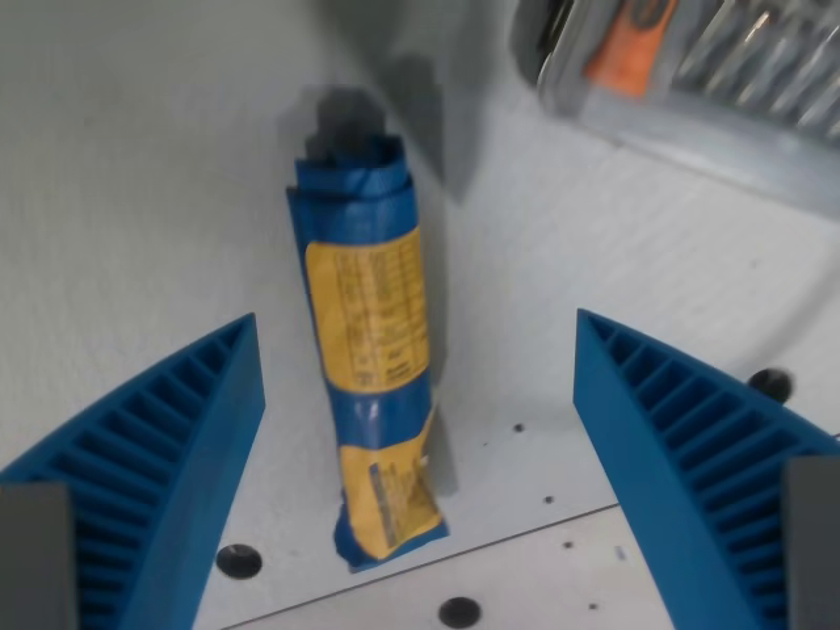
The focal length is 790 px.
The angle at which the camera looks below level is 63°.
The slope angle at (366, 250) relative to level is 7°.
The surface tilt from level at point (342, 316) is 29°.
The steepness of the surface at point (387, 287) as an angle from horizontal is 13°.
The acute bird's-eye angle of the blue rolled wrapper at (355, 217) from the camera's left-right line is 85°.
